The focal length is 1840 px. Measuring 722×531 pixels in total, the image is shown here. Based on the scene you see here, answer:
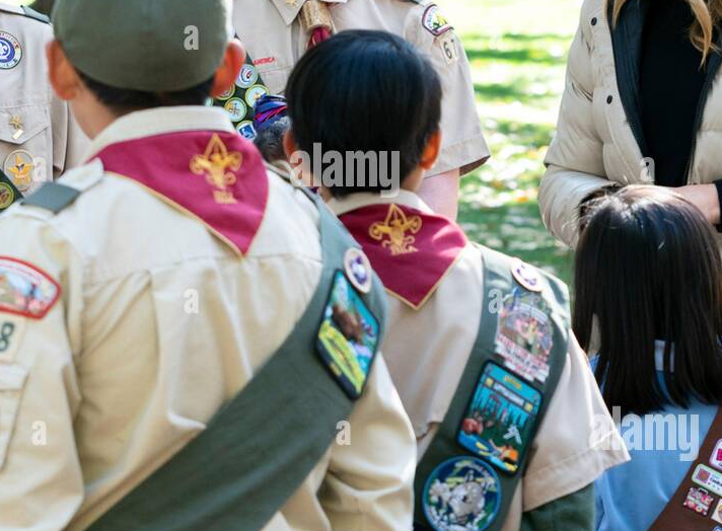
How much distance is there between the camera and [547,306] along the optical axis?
2.87 meters

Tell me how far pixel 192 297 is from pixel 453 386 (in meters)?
0.55

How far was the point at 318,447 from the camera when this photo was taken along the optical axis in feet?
8.29

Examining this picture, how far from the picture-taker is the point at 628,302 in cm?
321

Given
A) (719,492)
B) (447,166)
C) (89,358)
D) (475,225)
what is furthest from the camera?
(475,225)

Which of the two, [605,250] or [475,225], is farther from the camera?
[475,225]

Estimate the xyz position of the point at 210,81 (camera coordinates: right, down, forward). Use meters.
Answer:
(-0.21, -0.26, 2.59)

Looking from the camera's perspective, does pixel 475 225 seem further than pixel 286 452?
Yes

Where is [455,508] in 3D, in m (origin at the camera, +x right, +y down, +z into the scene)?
(0.15, 0.37, 2.84)

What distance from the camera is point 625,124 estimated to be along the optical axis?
3.78 metres

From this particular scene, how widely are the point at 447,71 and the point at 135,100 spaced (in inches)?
60.3

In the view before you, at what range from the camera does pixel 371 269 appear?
105 inches

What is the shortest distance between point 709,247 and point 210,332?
3.70 feet

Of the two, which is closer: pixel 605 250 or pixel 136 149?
pixel 136 149

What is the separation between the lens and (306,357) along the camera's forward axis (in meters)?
2.50

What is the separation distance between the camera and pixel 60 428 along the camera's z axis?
2384mm

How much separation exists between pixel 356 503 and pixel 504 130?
9.73 metres

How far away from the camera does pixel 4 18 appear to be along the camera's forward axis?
13.0 feet

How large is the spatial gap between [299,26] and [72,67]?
4.91 ft

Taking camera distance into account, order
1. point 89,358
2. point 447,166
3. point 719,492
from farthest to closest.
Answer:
point 447,166, point 719,492, point 89,358

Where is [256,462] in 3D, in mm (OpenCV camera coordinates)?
(-141, 265, 2485)

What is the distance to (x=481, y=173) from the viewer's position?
11.3 m

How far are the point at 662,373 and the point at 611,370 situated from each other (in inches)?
3.4
